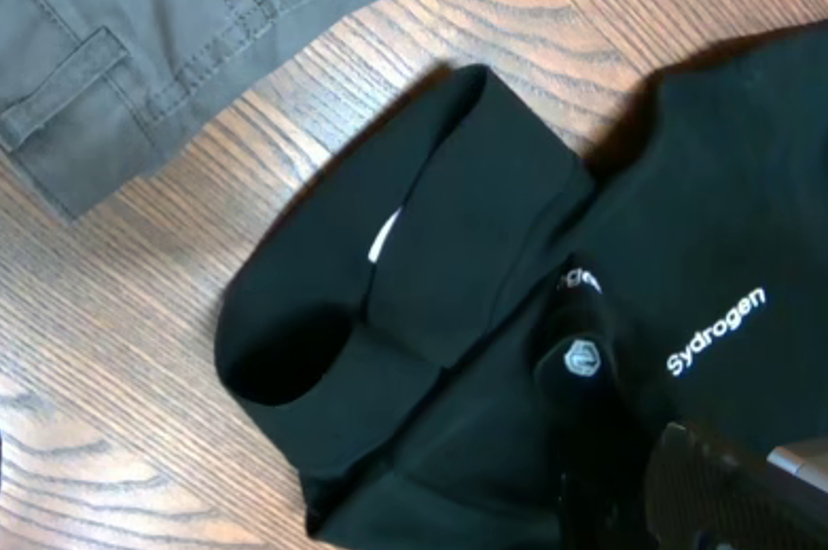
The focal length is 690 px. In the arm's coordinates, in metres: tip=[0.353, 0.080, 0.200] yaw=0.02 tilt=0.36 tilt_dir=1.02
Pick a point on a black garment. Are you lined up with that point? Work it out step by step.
Black garment: pixel (780, 240)
Spot straight below the gripper: (232, 206)
Offset right in the image: about 0.272 m
Offset up in the image: about -0.022 m
Image right, in the arm's axes = (cos(yaw), sin(yaw)) = (cos(0.02), sin(0.02)) = (1.000, 0.020)
Image up, in the arm's axes = (-sin(yaw), cos(yaw)) = (-0.020, 1.000)
Move = offset right * image right + offset up * image up = 0.272 * (1.000, 0.020) + (-0.022) * (-0.020, 1.000) = (0.272, -0.017) m
Goal = tip + move = (0.353, 0.080) + (0.272, -0.017) = (0.625, 0.063) m
Length of the move = sqrt(0.272^2 + (-0.017)^2) = 0.273 m
Lined up (within 0.02 m)? 0.273 >= 0.02, so no
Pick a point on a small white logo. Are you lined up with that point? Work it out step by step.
Small white logo: pixel (583, 356)
Spot straight below the gripper: (232, 206)
Offset right in the image: about 0.145 m
Offset up in the image: about -0.061 m
Image right, in the arm's axes = (cos(yaw), sin(yaw)) = (cos(0.02), sin(0.02)) = (1.000, 0.020)
Image up, in the arm's axes = (-sin(yaw), cos(yaw)) = (-0.020, 1.000)
Move = offset right * image right + offset up * image up = 0.145 * (1.000, 0.020) + (-0.061) * (-0.020, 1.000) = (0.146, -0.058) m
Goal = tip + move = (0.353, 0.080) + (0.146, -0.058) = (0.499, 0.022) m
Length of the move = sqrt(0.146^2 + (-0.058)^2) = 0.157 m
Lined up (within 0.02 m)? 0.157 >= 0.02, so no
